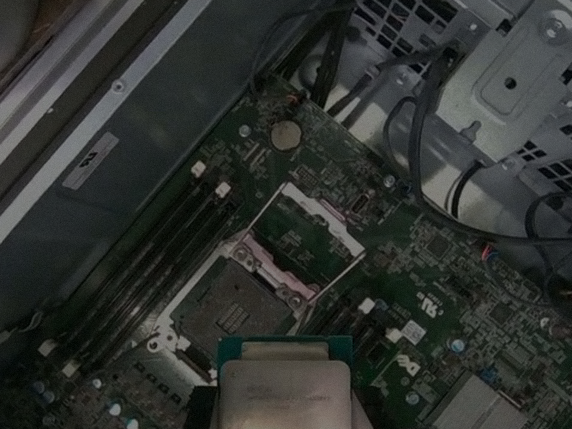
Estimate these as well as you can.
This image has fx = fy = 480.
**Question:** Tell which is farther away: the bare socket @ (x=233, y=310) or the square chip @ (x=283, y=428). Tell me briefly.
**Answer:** Looks like the bare socket.

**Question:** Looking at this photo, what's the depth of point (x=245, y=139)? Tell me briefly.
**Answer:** The camera is 317 mm from point (x=245, y=139).

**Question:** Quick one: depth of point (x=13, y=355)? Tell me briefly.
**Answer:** Roughly 293 mm from the viewpoint.

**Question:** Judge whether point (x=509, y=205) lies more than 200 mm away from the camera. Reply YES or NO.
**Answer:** YES.

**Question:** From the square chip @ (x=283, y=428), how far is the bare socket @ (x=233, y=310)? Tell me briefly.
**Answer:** Around 154 mm, point to point.

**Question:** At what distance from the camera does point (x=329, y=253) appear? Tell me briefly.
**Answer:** Estimated at 313 mm.

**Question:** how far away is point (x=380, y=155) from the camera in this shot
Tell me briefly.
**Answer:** Somewhere near 332 mm.

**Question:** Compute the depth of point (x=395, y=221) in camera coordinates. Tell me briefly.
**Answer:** About 316 mm.

